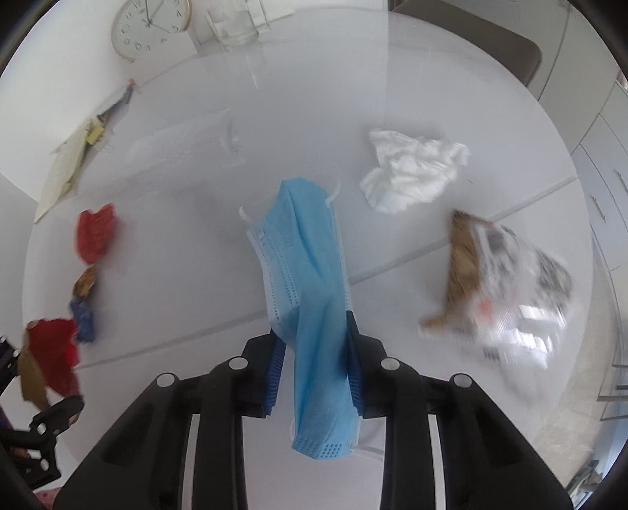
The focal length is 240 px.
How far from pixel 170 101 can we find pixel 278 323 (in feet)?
1.46

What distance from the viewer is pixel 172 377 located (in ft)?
0.21

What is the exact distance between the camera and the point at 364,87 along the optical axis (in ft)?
0.77

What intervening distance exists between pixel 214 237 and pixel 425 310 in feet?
0.56

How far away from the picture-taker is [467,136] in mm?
191

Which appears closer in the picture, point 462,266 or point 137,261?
point 462,266

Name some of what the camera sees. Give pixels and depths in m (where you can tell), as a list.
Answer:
- blurred brown-and-clear printed wrapper (499, 283)
- crumpled white tissue (412, 172): 0.156 m

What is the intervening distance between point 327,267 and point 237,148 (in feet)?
0.60

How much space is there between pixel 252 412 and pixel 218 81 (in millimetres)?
434

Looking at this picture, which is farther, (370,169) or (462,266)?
(370,169)

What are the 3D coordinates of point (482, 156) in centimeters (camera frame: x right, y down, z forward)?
(16.7, -10.1, 18.1)

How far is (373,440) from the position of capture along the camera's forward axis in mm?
123

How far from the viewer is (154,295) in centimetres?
18.1

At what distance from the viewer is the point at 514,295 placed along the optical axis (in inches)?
3.61

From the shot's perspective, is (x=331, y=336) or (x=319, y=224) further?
(x=319, y=224)

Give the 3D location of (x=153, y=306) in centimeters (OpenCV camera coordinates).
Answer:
(-14.2, 4.2, 17.8)

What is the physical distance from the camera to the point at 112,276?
198mm

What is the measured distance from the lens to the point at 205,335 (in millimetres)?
163
